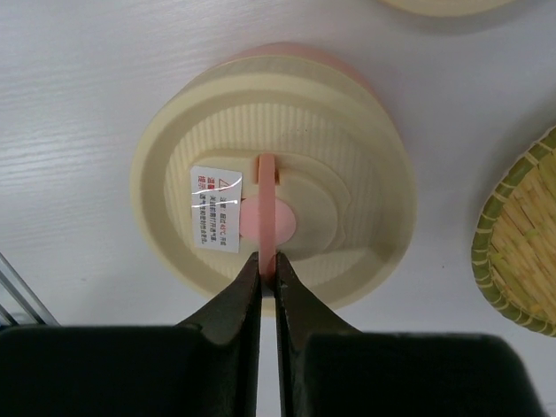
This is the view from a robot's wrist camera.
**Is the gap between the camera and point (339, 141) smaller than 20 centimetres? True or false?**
True

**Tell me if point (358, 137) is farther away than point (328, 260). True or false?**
False

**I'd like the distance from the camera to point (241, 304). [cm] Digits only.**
9.1

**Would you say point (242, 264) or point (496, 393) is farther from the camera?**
point (242, 264)

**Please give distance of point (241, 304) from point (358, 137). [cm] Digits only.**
6.8

